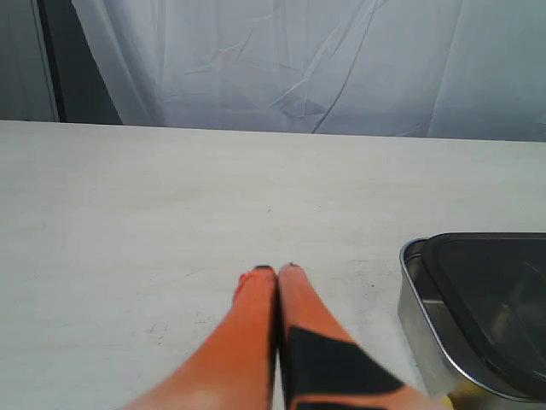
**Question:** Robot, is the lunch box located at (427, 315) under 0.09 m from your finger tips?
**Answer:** no

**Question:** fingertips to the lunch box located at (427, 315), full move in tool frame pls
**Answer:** 0.105 m right; 0.113 m down; 0.139 m forward

